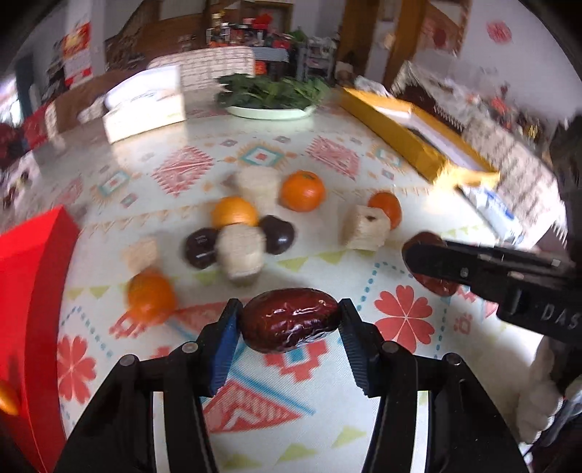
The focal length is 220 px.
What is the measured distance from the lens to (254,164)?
0.235 metres

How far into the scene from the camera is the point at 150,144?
25.9 cm

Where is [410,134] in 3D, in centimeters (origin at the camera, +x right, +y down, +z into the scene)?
(17.7, -16.4, 26.7)

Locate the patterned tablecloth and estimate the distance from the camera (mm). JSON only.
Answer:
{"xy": [400, 320], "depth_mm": 139}

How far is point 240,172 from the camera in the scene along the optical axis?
0.171 meters

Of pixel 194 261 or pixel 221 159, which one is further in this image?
pixel 221 159

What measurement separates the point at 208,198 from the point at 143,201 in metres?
0.071

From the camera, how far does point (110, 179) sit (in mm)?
204

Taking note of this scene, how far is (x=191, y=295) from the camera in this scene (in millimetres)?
136

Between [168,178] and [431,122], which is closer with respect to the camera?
[168,178]

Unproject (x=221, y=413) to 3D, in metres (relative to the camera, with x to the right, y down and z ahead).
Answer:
(-0.038, 0.093, 0.094)

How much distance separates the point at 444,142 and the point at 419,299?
1.535 ft

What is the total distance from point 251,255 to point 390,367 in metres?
0.090

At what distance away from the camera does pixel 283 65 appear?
8.080 feet

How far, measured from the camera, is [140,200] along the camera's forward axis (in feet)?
0.609

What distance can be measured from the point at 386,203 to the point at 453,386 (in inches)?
5.82

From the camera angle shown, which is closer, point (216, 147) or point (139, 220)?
point (139, 220)

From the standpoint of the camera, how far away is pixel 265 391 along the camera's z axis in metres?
0.105

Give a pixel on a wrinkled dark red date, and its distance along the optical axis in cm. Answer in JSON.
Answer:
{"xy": [291, 320], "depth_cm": 9.8}
